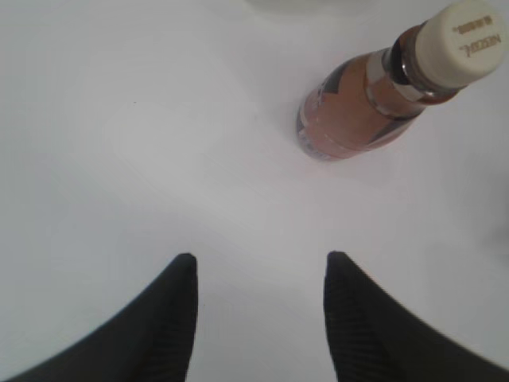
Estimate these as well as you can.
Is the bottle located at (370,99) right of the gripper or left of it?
right
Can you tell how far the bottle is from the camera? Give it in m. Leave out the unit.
0.200
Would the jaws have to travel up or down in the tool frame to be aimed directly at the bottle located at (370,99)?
up
